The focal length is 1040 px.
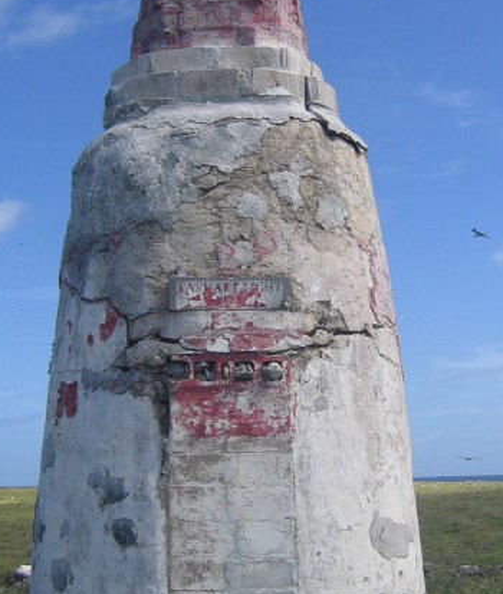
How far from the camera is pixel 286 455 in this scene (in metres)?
6.14

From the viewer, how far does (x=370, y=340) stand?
6.75 metres

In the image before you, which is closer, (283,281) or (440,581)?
(283,281)

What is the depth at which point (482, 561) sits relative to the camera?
13.6 metres

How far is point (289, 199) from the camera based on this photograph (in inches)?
261

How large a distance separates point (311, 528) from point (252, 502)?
39 cm

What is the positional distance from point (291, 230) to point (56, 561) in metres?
2.52

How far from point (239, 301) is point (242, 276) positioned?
0.16 m

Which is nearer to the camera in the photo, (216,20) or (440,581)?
(216,20)

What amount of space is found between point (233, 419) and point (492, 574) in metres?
6.52

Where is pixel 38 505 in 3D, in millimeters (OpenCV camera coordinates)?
(-1396, 1363, 6845)

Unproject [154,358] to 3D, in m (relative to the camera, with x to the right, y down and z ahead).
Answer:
(-0.58, 0.37, 6.25)

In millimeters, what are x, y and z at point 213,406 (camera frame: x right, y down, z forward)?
(-225, 645, 6166)

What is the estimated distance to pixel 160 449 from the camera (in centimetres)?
612

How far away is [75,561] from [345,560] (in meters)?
1.63

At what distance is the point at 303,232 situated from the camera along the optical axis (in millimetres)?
6603

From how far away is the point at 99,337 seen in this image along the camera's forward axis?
654cm

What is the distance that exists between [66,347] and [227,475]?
150 cm

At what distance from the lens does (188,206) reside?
6.50 meters

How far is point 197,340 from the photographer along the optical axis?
624 centimetres
